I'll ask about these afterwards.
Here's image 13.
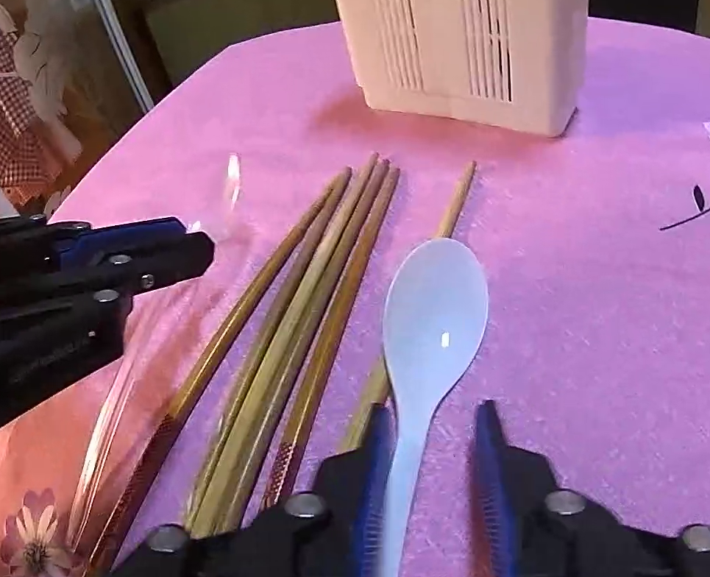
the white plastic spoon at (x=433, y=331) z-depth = 15.4cm.
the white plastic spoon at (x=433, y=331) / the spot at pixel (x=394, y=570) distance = 8.0cm.
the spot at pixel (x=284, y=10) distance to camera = 129.7cm.
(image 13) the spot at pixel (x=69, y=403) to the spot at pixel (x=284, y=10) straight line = 148.4cm.
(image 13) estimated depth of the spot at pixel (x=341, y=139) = 26.7cm.
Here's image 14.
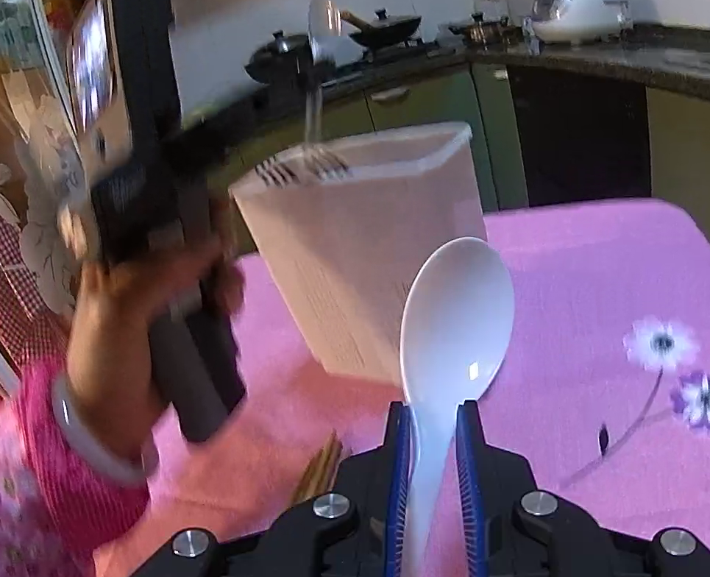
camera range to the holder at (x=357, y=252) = 24.3cm.
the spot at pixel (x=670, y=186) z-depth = 73.2cm.
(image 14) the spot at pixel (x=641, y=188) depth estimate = 83.5cm.
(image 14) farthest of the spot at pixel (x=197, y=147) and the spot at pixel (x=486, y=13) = The spot at pixel (x=486, y=13).
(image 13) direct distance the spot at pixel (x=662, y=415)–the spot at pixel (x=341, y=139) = 22.7cm.
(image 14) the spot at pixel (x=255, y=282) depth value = 53.1cm.
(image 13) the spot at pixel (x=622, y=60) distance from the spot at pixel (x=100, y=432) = 41.6cm.
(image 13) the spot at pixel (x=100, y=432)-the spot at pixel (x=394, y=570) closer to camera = The spot at pixel (x=394, y=570).
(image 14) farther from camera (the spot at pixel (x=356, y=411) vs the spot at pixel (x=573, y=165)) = The spot at pixel (x=573, y=165).
